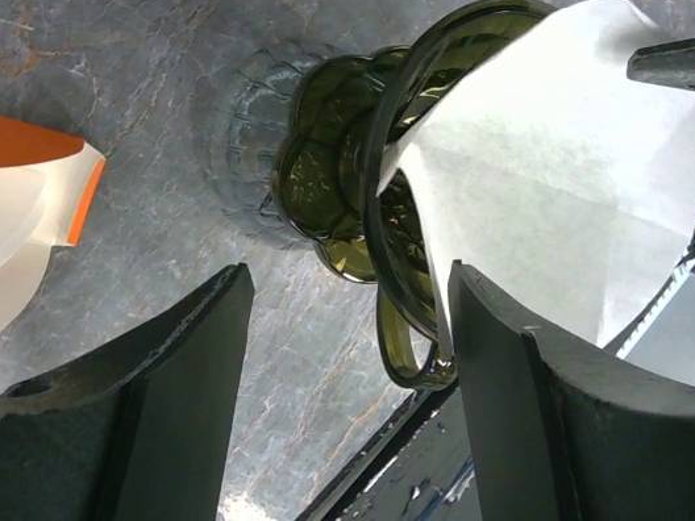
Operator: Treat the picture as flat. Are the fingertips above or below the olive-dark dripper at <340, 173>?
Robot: Below
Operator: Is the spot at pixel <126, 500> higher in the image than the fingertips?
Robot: No
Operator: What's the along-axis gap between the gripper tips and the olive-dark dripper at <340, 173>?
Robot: ~6 cm
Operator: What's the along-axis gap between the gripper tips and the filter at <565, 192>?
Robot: ~2 cm
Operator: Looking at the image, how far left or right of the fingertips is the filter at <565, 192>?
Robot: Right: 6 cm
